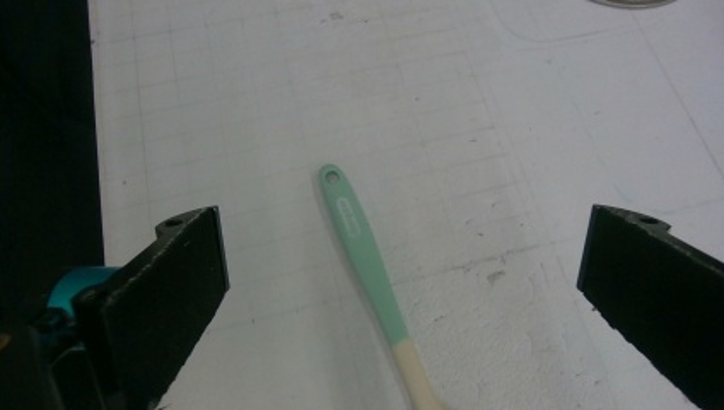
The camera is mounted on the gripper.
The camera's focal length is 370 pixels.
### Which has the larger distance to the camera, the point at (600, 281) or the point at (499, 260)?
[A] the point at (600, 281)
[B] the point at (499, 260)
[B]

### Which has the larger distance to the camera, the point at (125, 127) or the point at (304, 327)?
[A] the point at (125, 127)
[B] the point at (304, 327)
[A]

### Which has the larger distance to the camera, the point at (601, 229) or the point at (516, 127)?
[A] the point at (601, 229)
[B] the point at (516, 127)
[B]

### What depth does the camera see the point at (362, 197) at?
[A] 34.4 cm
[B] 21.5 cm
[B]

### how far the point at (362, 197) from the point at (600, 281)
[A] 7.6 cm
[B] 14.1 cm
[B]

### What is the true 3D distance from the point at (516, 127) to the point at (304, 327)?
[A] 11.6 cm
[B] 38.5 cm
[C] 25.9 cm
[D] 17.3 cm
[D]

